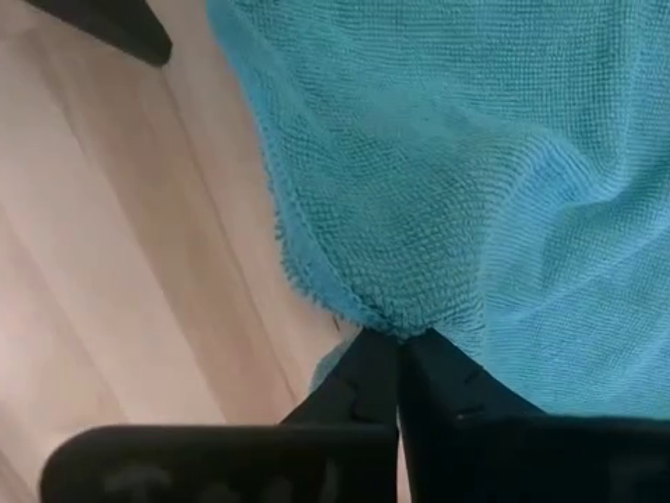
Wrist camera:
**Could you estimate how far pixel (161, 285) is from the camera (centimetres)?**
19.2 centimeters.

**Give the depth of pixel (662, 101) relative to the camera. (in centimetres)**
16.2 centimeters.

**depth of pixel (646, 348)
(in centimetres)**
19.3 centimeters.

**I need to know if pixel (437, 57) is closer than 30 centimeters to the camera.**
Yes.

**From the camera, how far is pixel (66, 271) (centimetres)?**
18.8 centimeters.

